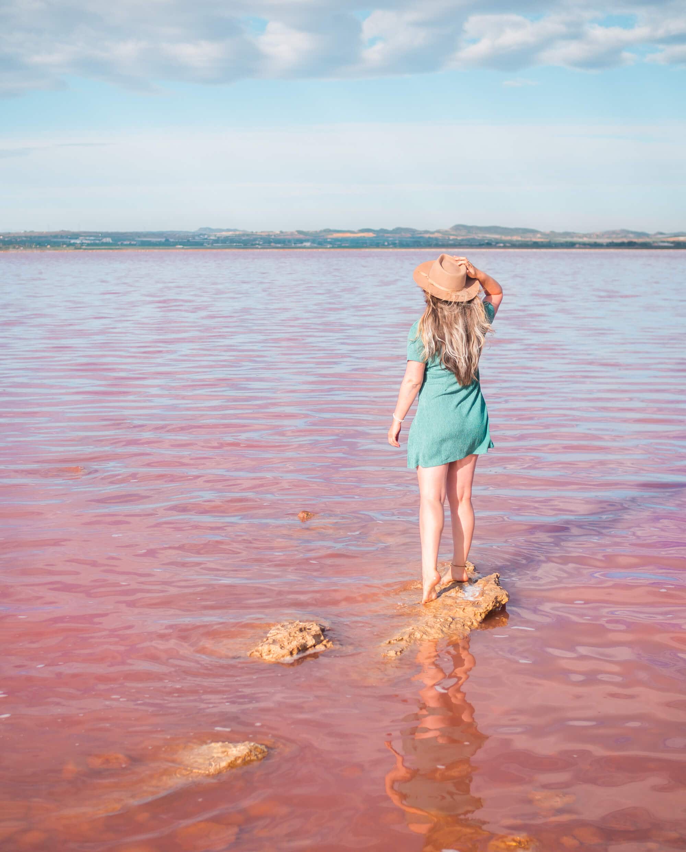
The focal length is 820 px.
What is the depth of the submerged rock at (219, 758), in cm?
330.7
